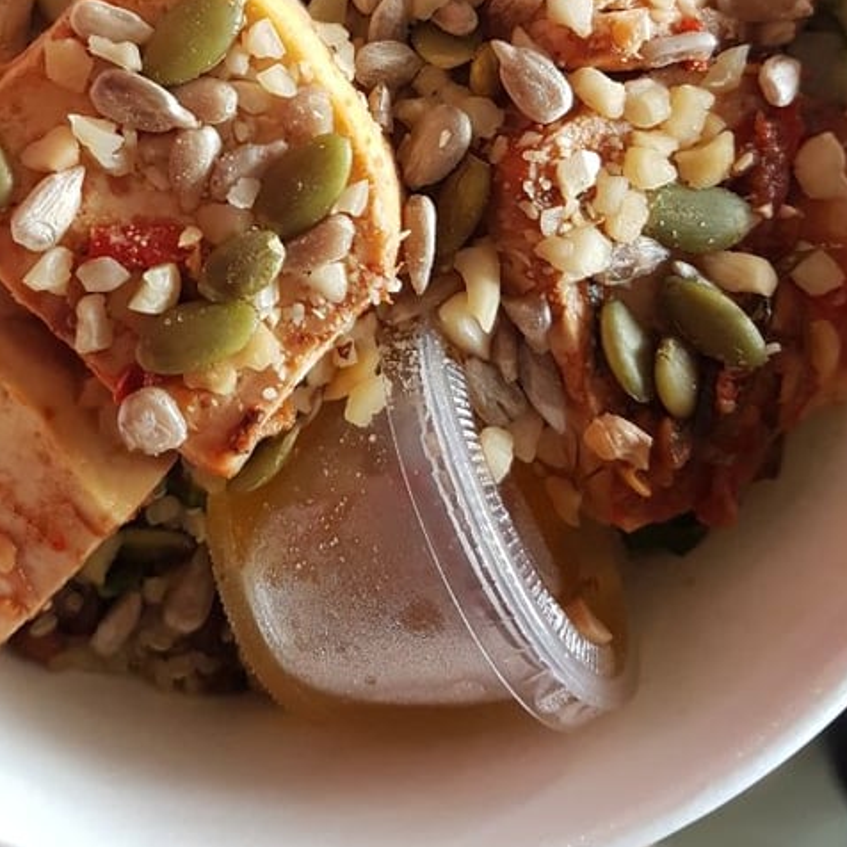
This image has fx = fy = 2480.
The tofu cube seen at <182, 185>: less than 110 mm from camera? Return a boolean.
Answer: false
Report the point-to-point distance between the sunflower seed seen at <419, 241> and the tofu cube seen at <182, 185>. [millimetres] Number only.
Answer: 25
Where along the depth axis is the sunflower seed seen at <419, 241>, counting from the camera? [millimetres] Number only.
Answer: 244
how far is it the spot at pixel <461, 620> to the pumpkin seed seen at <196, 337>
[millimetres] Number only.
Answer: 41
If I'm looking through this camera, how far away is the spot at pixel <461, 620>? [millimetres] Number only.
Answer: 248
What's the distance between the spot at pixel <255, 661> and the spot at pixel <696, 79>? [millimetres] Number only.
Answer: 76
